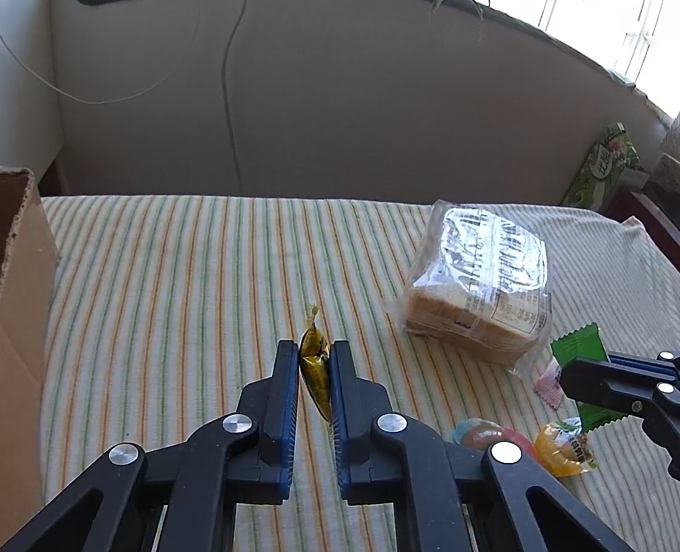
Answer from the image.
In this image, the depth of point (121,215) is roughly 8.6 inches.
The depth of the striped tablecloth near (201,278) is 7.9 inches.
In terms of distance to the camera, between point (343,512) and point (389,300) the larger belongs to point (389,300).
The camera is separated from point (293,401) by 3.6 inches.
Point (343,512) lies at a distance from the striped tablecloth near (201,278) of about 5.7 inches.
In this photo, of point (387,119) and point (293,234), the one closer to the camera is point (293,234).
The camera sees point (134,364) at a depth of 6.2 inches.
The direct distance between point (389,300) and point (293,401) works out to 5.5 inches.
